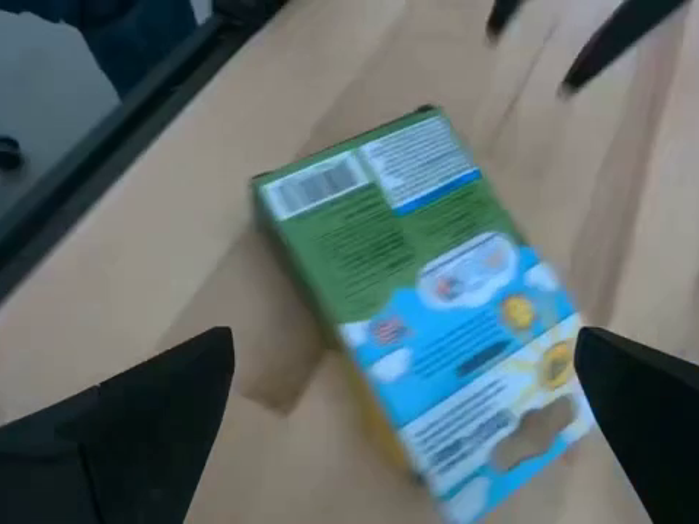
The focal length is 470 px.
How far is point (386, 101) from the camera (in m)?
0.203
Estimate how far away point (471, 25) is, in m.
0.234
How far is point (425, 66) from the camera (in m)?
0.216
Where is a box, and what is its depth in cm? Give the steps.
Pixel: (446, 310)
Opposite edges: (356, 137), (527, 480)
Apparent span = sqrt((527 - 356)**2 + (480 - 137)**2) = 383 px
Physical span ~ 11.6 cm
Depth = focal length * physical span / apparent span = 470 * 11.6 / 383 = 14.2 cm
